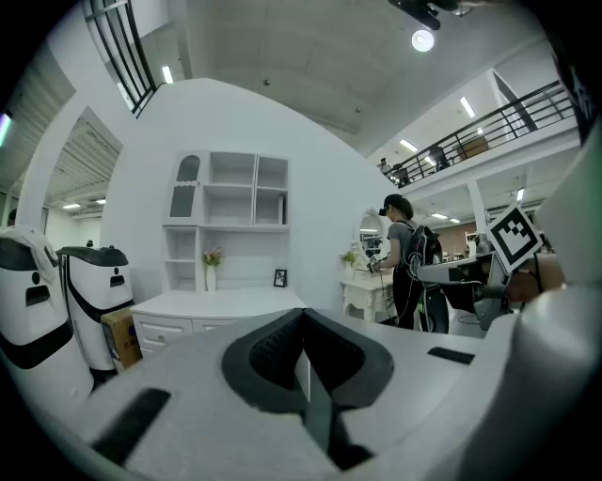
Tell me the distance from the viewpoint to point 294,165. Roughly 144.0 cm from the viewpoint.
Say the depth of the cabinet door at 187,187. It's roughly 87.5 cm from the lens.
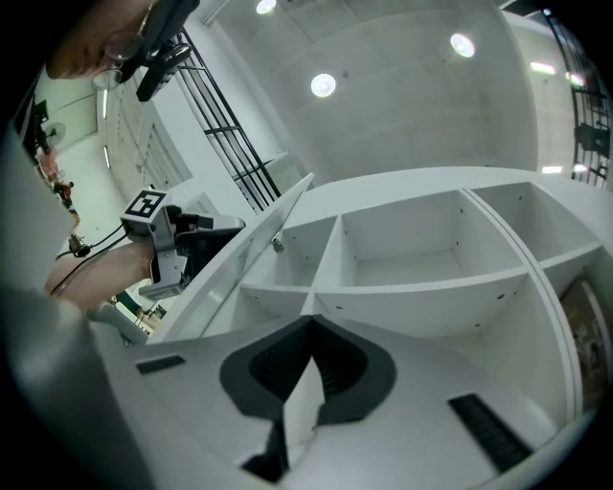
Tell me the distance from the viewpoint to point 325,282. Roughly 32.2 cm from the viewpoint.
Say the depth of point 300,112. It's roughly 329.2 cm from the lens.
